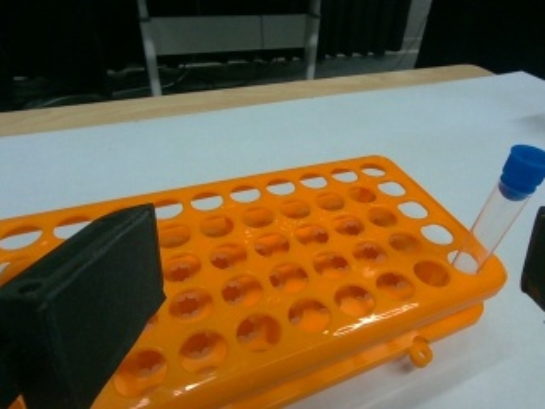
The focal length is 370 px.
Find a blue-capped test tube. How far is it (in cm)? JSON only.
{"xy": [528, 164], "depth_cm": 14.5}
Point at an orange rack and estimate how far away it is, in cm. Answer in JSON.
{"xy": [315, 287], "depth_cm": 17.1}
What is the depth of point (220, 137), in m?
0.360
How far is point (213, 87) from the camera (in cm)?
190.8
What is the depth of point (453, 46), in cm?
137.3
